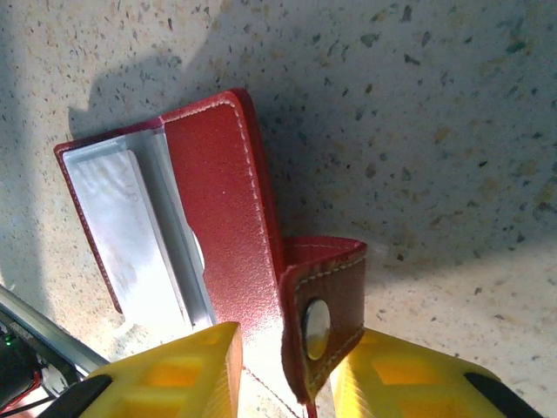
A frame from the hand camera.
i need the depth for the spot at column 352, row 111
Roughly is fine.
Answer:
approx. 9 centimetres
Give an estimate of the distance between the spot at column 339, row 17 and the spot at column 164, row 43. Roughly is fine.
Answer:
approx. 7 centimetres
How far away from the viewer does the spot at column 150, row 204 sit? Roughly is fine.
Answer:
approx. 14 centimetres
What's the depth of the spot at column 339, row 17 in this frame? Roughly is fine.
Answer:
approx. 9 centimetres
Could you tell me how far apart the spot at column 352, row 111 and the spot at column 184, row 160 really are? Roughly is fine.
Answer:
approx. 5 centimetres
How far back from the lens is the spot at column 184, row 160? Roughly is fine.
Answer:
approx. 11 centimetres
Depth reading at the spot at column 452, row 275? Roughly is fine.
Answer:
approx. 10 centimetres
